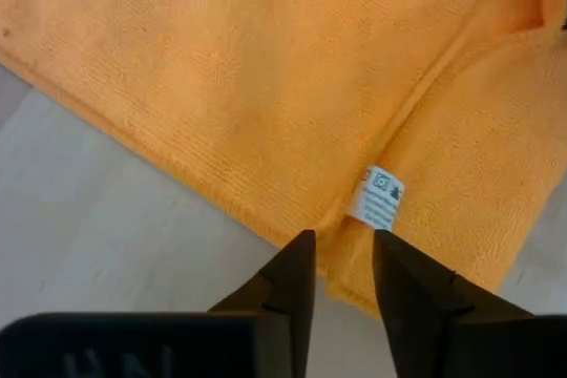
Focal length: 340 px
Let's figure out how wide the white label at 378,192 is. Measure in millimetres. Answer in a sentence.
For the white label at 378,192, the width is 16 millimetres.

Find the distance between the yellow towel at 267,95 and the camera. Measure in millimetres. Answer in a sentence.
In camera coordinates, the yellow towel at 267,95 has a depth of 142 millimetres.

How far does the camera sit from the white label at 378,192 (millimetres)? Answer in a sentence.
The white label at 378,192 sits 124 millimetres from the camera.

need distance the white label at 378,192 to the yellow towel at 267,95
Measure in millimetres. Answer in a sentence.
The white label at 378,192 and the yellow towel at 267,95 are 62 millimetres apart.

